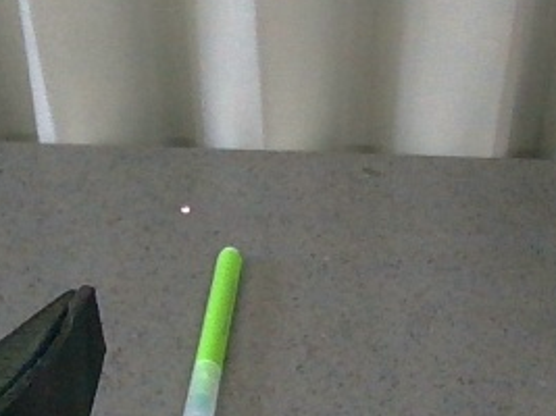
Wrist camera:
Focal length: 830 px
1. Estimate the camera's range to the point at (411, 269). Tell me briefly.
The point at (411, 269) sits about 54.3 centimetres away.
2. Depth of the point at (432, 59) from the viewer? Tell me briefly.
The camera is 60.9 centimetres from the point at (432, 59).
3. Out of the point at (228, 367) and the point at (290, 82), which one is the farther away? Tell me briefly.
Looks like the point at (290, 82).
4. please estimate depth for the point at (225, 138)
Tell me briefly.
Maybe 66.9 centimetres.
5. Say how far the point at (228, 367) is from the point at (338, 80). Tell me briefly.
It comes to 26.1 centimetres.
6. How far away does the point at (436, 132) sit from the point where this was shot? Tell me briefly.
Approximately 64.8 centimetres.
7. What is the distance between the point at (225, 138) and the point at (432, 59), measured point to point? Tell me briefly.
17.6 centimetres
